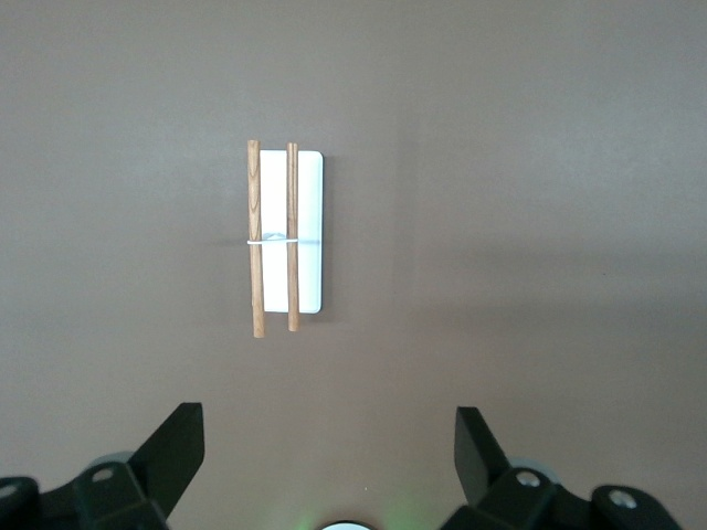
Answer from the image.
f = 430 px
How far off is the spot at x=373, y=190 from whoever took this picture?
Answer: Approximately 0.631 metres
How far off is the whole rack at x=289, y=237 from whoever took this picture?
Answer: Approximately 0.554 metres
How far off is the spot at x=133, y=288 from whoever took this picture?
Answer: Approximately 0.668 metres
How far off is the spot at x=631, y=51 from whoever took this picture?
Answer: Approximately 0.588 metres
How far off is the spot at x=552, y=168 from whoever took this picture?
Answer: Approximately 0.616 metres
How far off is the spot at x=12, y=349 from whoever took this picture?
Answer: Approximately 0.689 metres
